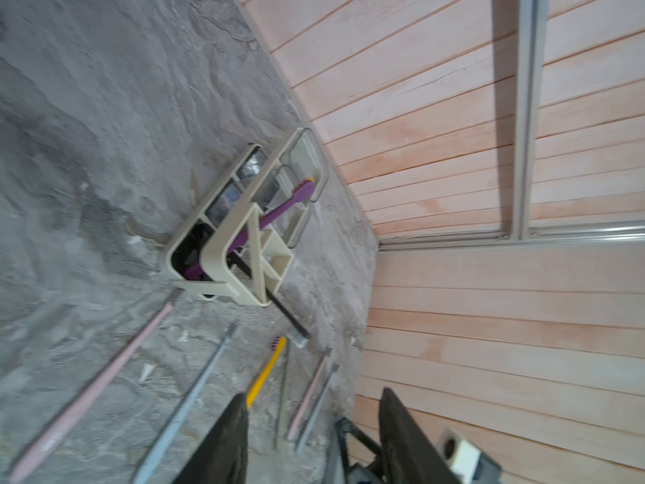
| estimated 3D distance, the spot at (106, 394) to the spot at (338, 254) | 0.488 m |
| the spot at (269, 21) distance from viewpoint | 0.465 m |
| d(the spot at (317, 308), the spot at (456, 309)) | 0.416 m |
| depth reading for the spot at (339, 118) | 0.583 m |
| spatial distance the spot at (6, 424) to the spot at (339, 118) | 0.606 m |
